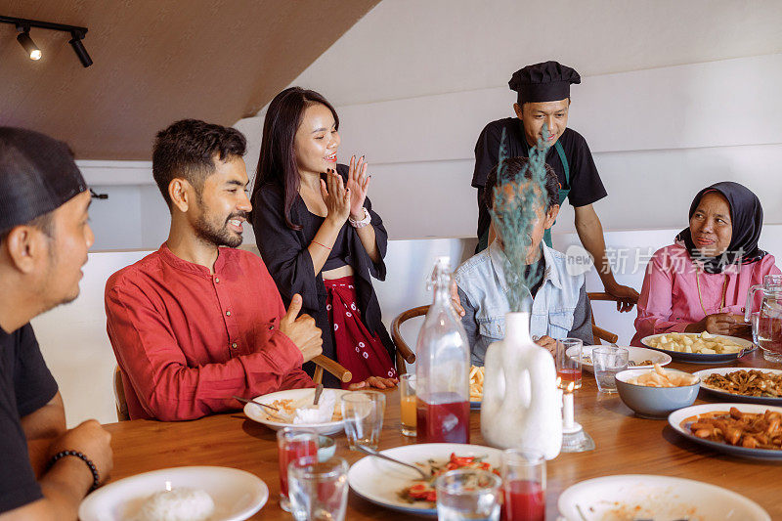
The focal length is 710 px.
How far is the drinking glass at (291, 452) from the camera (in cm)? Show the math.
Edges: (286, 428), (290, 512)
Physical size ≈ 12.9 cm
Apparent size = √((290 - 286)² + (512 - 428)²) = 84 px
Depth = focal length × physical size / apparent size = 710 × 12.9 / 84 = 109.0 cm
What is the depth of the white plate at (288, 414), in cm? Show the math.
Edges: (244, 406), (341, 415)
Physical size ≈ 20.9 cm
Apparent size = √((341 - 244)² + (415 - 406)²) = 97 px
Depth = focal length × physical size / apparent size = 710 × 20.9 / 97 = 153.0 cm
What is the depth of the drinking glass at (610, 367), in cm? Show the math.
Edges: (610, 345), (610, 394)
Physical size ≈ 11.5 cm
Apparent size = 394 - 345 = 49 px
Depth = focal length × physical size / apparent size = 710 × 11.5 / 49 = 166.6 cm
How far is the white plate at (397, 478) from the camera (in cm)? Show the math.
Edges: (349, 469), (500, 468)
Physical size ≈ 24.7 cm
Apparent size = √((500 - 349)² + (469 - 468)²) = 151 px
Depth = focal length × physical size / apparent size = 710 × 24.7 / 151 = 116.1 cm
